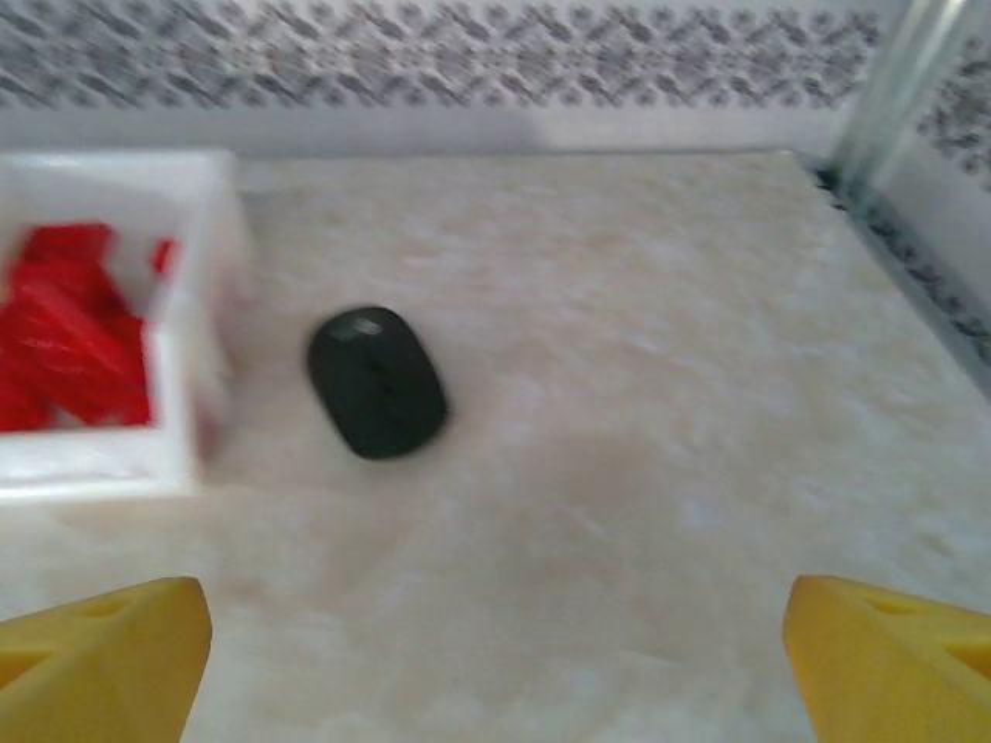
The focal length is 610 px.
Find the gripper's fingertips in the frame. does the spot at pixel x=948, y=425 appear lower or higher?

higher

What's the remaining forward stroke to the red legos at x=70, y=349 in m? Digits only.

0.183

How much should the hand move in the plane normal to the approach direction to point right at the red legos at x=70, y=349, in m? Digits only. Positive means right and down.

(-0.192, 0.034)

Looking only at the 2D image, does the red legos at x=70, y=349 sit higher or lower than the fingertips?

higher

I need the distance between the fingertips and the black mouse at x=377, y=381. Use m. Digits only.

0.208

